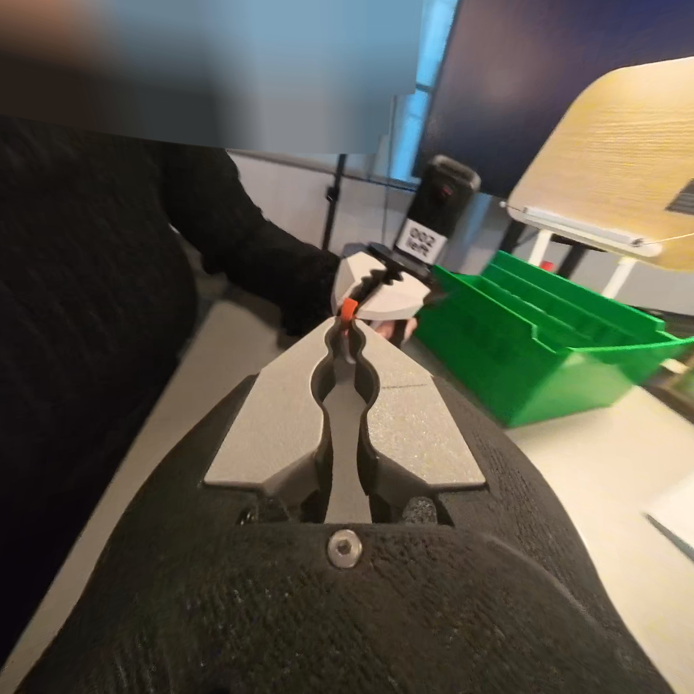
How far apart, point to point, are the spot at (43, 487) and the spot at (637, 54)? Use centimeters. Approx. 196.2 cm.
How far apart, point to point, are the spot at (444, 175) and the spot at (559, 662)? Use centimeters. Approx. 26.3 cm.
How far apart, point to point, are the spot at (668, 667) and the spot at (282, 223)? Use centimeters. Approx. 291.0 cm.
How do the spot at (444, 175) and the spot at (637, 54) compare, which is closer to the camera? The spot at (444, 175).
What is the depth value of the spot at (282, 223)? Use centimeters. Approx. 264.9 cm.
